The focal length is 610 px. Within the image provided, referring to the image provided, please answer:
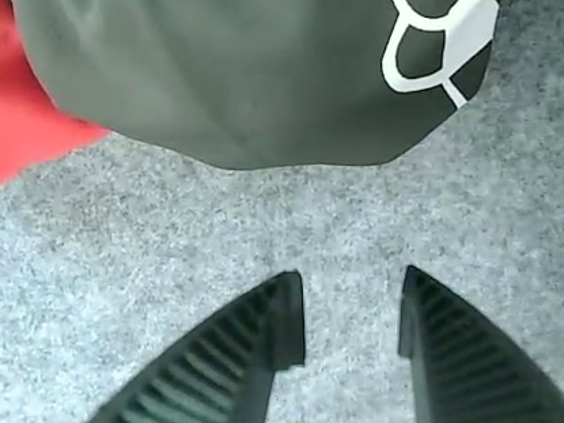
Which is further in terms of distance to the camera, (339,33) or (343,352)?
(343,352)

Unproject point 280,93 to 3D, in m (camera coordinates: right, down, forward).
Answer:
(0.000, -0.029, 0.152)

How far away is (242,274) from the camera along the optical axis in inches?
8.68

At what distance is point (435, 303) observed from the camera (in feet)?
0.397

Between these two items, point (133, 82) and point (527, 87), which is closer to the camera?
point (133, 82)

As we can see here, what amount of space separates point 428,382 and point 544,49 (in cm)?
13.4

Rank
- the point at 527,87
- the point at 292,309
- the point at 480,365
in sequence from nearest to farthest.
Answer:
the point at 480,365, the point at 292,309, the point at 527,87

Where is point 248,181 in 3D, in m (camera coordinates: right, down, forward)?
(-0.012, -0.010, 0.212)

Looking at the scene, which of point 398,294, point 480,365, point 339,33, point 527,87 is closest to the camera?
point 480,365

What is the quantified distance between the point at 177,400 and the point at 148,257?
0.437ft

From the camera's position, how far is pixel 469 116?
0.195 meters

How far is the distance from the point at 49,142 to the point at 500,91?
142 mm

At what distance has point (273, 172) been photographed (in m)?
0.210

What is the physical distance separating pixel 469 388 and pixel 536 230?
0.123m

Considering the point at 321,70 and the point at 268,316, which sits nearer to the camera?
the point at 268,316

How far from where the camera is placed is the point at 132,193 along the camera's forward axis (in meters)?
0.219

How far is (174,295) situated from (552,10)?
6.30 inches

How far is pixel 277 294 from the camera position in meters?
0.126

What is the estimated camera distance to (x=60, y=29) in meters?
0.152

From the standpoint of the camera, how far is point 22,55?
0.559ft

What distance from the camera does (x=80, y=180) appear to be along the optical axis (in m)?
0.221

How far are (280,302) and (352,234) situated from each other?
9.1cm

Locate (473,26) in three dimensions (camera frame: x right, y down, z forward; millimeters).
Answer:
(50, -48, 155)
